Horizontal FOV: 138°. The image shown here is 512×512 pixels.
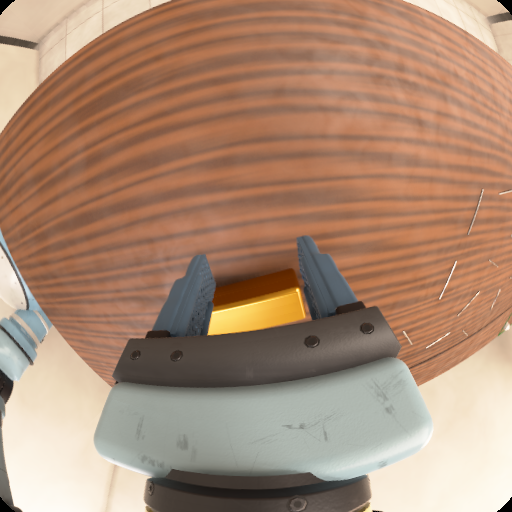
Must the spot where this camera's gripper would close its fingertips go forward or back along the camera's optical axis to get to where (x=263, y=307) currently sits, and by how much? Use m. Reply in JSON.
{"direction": "forward", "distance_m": 0.067}

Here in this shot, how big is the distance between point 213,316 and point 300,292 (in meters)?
0.099

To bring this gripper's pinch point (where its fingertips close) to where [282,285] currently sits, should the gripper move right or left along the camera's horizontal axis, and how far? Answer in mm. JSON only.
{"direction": "right", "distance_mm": 30}

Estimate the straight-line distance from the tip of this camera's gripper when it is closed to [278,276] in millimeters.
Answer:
91

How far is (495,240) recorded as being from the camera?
23.5cm

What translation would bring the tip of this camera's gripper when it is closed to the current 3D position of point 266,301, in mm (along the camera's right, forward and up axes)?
(13, 63, -43)

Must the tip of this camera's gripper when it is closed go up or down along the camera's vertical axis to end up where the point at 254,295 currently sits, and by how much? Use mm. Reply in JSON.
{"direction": "down", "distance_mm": 37}

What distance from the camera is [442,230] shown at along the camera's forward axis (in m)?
0.227

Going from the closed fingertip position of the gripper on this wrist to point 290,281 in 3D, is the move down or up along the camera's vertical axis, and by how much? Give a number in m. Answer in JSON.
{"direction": "down", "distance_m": 0.023}

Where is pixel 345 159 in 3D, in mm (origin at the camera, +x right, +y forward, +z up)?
(92, 190, 100)

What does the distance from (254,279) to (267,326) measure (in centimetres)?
5.7

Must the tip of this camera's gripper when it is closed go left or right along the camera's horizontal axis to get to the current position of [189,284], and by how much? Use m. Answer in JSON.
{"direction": "left", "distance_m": 0.036}

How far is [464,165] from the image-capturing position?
178mm

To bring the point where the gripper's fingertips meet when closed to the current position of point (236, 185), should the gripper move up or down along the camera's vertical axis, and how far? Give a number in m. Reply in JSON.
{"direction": "up", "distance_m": 0.075}

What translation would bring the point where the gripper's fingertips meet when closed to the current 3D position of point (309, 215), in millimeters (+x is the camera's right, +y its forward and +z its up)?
(59, 66, 48)

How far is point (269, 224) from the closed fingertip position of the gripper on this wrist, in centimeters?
8.2

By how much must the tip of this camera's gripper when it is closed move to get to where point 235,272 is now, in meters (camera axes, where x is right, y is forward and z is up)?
(-0.023, 0.099, -0.015)

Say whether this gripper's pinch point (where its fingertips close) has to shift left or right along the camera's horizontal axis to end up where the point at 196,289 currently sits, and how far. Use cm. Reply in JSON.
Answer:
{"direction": "left", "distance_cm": 3.1}

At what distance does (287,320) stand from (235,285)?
0.240 feet

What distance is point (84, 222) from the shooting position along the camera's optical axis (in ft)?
0.700
